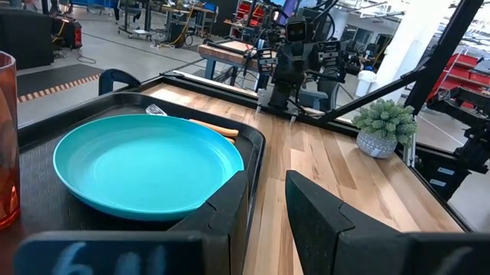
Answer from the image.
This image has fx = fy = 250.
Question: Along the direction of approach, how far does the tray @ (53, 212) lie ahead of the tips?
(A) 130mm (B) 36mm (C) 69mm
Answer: (A) 130mm

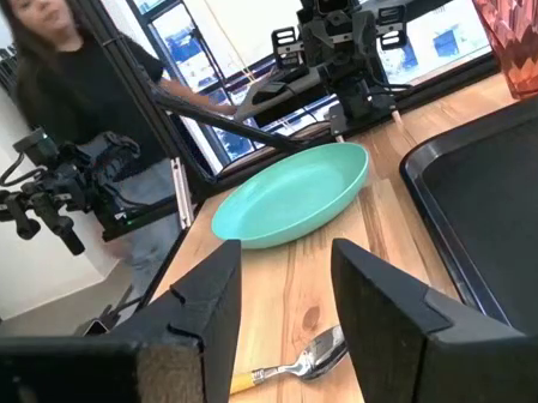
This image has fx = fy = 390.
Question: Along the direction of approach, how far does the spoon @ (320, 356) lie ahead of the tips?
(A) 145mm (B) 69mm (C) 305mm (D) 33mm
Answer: (A) 145mm

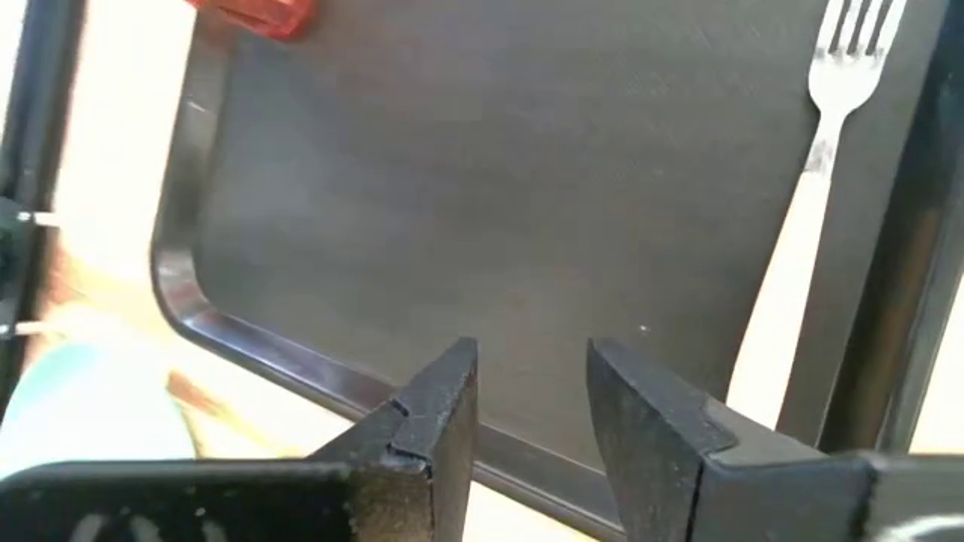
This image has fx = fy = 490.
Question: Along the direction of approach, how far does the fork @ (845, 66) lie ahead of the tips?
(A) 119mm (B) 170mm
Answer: (A) 119mm

